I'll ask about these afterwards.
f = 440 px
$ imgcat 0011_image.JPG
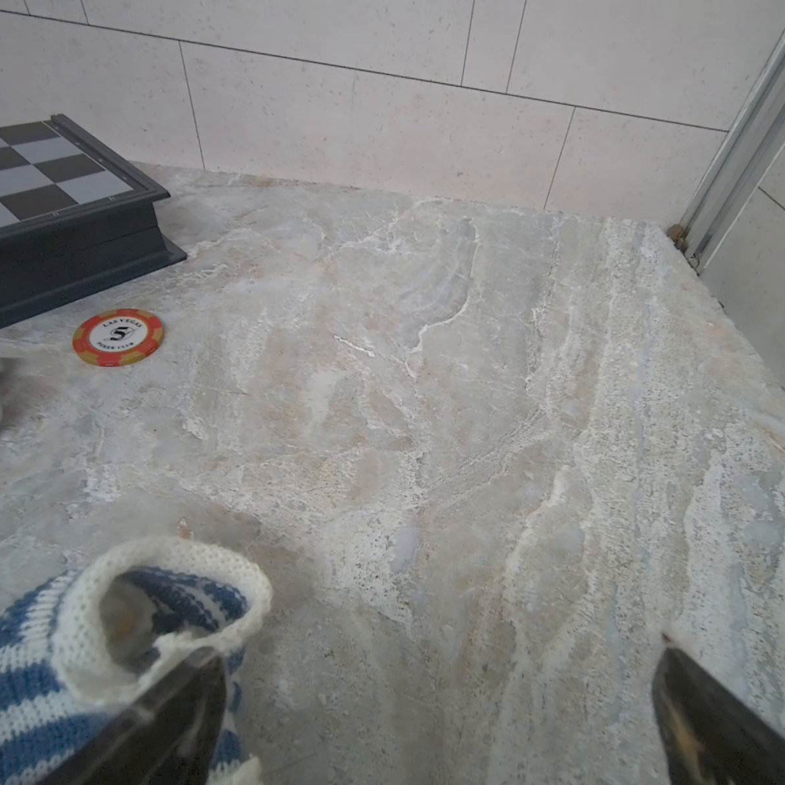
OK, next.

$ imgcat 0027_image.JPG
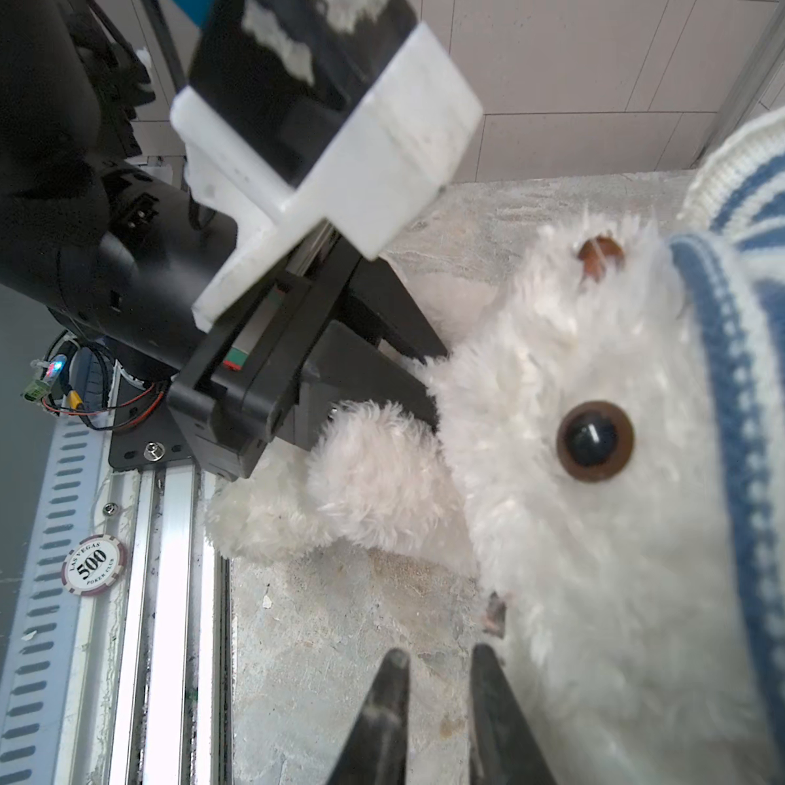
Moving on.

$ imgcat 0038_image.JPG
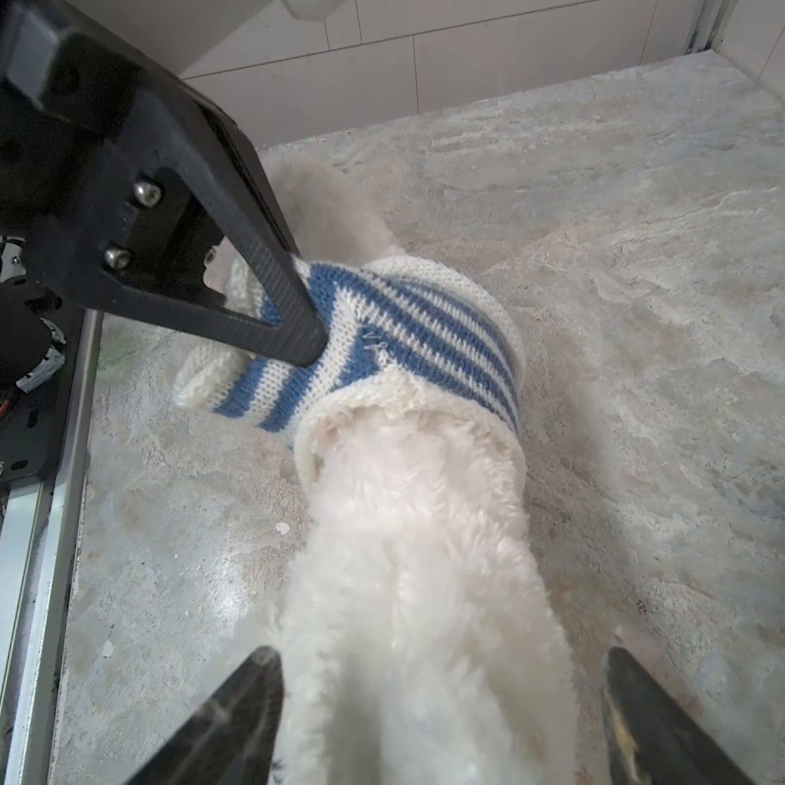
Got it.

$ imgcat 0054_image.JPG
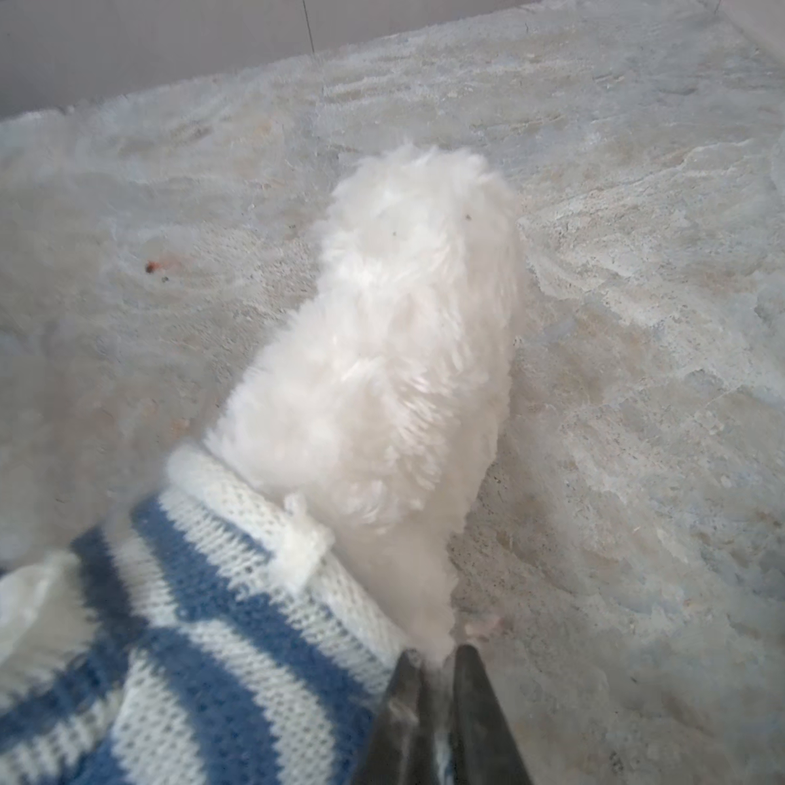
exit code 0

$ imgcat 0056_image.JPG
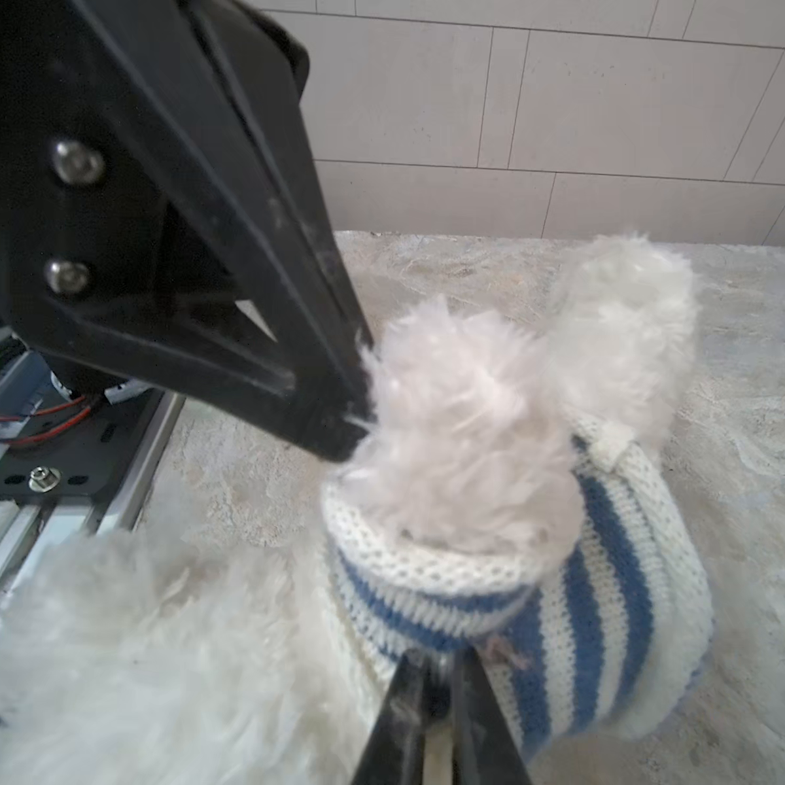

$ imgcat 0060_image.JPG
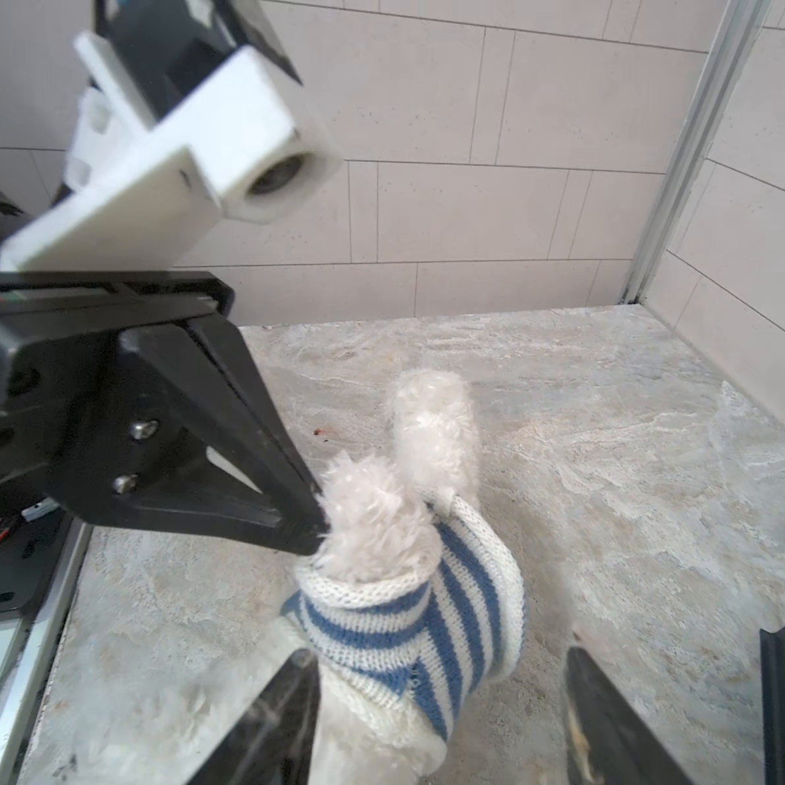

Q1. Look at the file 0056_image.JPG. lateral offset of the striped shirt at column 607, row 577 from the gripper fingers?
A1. 0.045 m right

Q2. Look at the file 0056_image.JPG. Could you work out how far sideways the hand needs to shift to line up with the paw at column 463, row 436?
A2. 0.007 m right

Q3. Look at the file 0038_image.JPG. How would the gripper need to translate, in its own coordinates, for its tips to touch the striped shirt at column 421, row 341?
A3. 0.001 m left, then 0.045 m up, then 0.077 m forward

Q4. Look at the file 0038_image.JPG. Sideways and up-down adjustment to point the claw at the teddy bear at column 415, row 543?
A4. 0.002 m left, then 0.004 m up

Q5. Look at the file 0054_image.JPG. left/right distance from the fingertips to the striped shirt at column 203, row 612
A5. 0.044 m left

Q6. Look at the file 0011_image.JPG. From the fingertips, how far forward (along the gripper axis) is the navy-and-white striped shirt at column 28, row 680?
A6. 0.022 m

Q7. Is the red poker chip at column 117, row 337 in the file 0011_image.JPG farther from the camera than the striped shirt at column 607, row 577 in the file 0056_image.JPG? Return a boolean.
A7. True

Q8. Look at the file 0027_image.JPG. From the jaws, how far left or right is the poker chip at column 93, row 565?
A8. 0.237 m left

